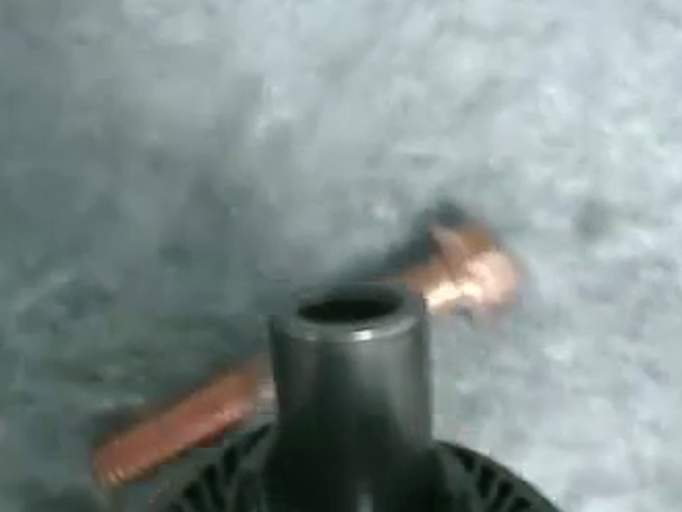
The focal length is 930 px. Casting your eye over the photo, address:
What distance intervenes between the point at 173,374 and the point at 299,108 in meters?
0.050

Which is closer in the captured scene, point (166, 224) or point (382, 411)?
point (382, 411)

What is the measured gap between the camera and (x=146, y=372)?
0.155m

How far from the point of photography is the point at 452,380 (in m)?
0.152

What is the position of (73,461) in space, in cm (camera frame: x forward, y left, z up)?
(15.3, 4.3, -3.3)

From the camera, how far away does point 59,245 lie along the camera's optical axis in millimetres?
159

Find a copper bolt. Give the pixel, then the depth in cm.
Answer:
(459, 268), 15.0 cm

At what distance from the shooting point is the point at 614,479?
0.150 metres

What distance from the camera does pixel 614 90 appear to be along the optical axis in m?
0.165

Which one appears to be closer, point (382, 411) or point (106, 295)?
point (382, 411)

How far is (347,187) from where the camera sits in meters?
0.159

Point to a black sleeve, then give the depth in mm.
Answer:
[347, 388], 104 mm

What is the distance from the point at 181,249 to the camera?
0.158 metres

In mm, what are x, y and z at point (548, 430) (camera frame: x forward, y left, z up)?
(151, -34, -29)

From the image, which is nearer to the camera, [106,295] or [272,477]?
[272,477]

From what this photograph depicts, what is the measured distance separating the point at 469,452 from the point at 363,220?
0.166 ft

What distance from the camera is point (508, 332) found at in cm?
15.4

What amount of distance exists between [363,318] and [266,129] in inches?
2.28

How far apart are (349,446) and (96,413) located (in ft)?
0.205
